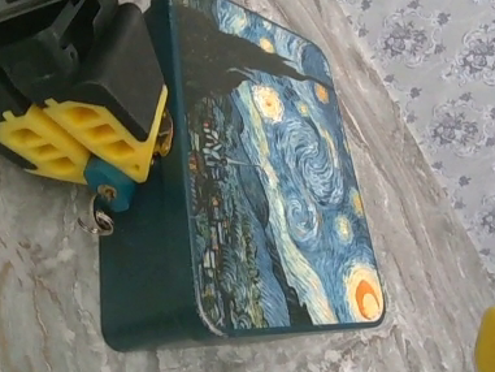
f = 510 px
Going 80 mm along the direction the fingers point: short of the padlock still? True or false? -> true
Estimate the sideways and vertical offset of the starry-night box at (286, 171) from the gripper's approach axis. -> right 33 mm, then down 48 mm
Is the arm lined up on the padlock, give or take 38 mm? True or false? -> false
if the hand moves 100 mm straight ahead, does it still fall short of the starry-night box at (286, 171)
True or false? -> true
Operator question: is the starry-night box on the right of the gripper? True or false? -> true
